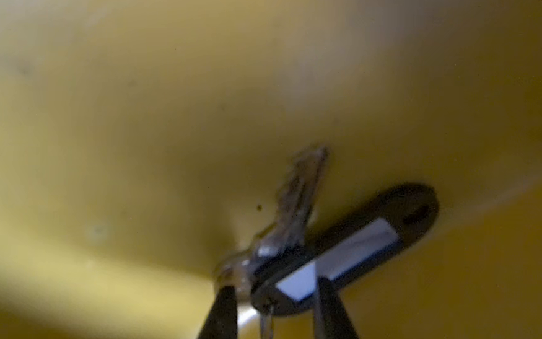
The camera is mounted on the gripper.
1. I'd like to know the distance between the spot at (435, 175) and the spot at (326, 247). (Unit: m) Just the number.
0.030
2. What's the z-distance of the spot at (435, 175) from the camera, in m? Just the number.
0.099
3. Measure the straight-line distance from the spot at (220, 40) to the spot at (327, 172). (Unit: m) Just the number.
0.039
4. How far is the spot at (223, 78) from the spot at (437, 216), in m? Just the number.
0.068
